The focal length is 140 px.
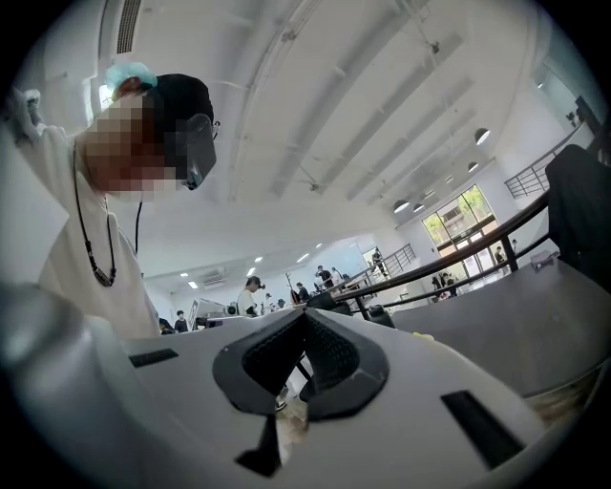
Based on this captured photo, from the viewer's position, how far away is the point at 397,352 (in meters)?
0.05

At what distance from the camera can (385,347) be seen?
61mm

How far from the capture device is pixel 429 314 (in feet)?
1.45

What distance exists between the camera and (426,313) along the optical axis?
0.46 metres

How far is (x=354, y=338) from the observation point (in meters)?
0.07

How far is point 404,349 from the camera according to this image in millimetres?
55
